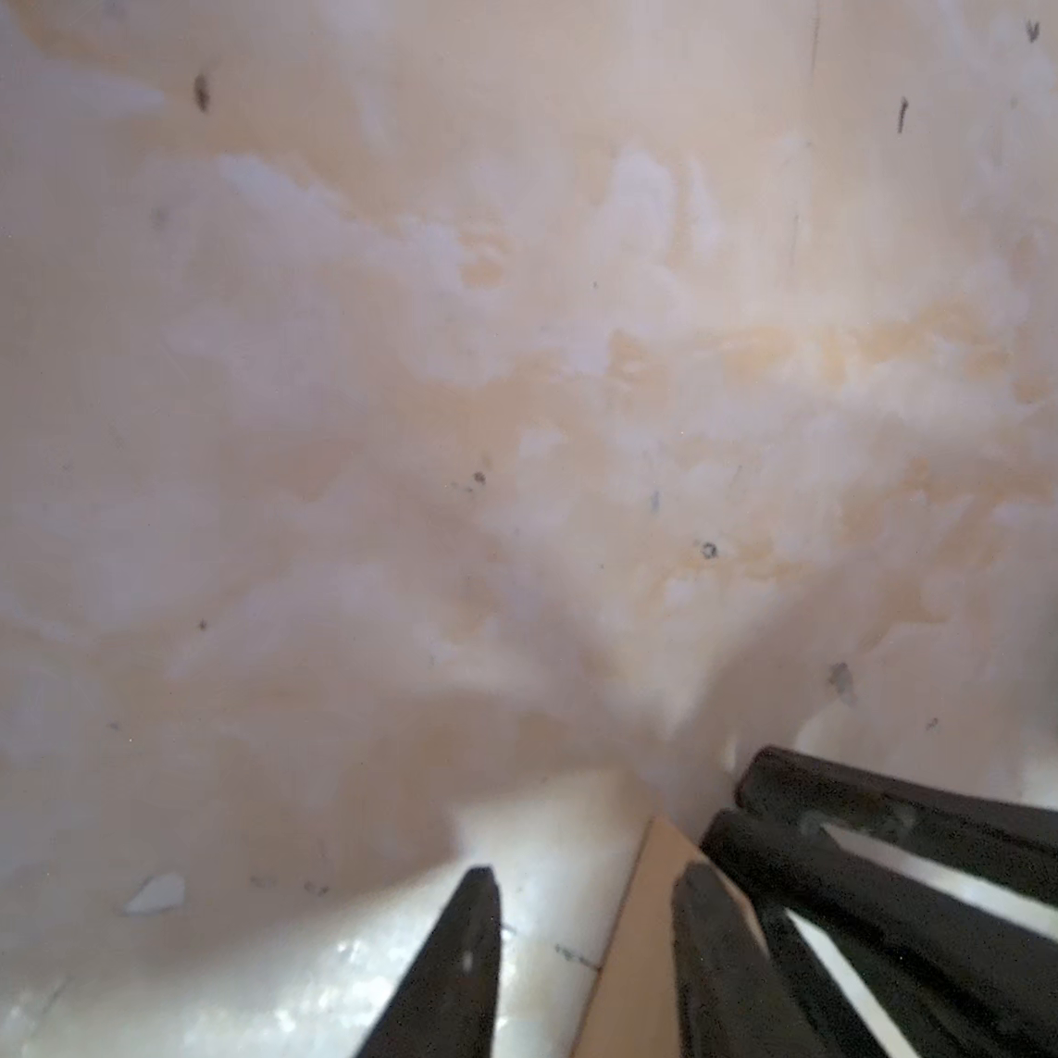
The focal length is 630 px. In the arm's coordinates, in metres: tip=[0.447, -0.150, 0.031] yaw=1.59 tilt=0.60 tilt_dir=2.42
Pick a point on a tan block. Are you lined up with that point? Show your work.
Tan block: at (633, 982)
Going straight down, the gripper lands at: (544, 848)
Offset right in the picture ≈ 0.013 m
Offset up in the picture ≈ -0.020 m
Picture right, in the arm's axes = (cos(yaw), sin(yaw)) = (cos(1.59), sin(1.59)) = (-0.019, 1.000)
Picture up, in the arm's axes = (-sin(yaw), cos(yaw)) = (-1.000, -0.019)
Move = offset right × picture right + offset up × picture up = 0.013 × (-0.019, 1.000) + (-0.020) × (-1.000, -0.019) = (0.020, 0.013) m
Target = tip + move = (0.447, -0.150) + (0.020, 0.013) = (0.467, -0.137) m
Distance to move = √(0.020² + 0.013²) = 0.024 m
Lined up (within 0.02 m)? 0.024 ≥ 0.02, so no
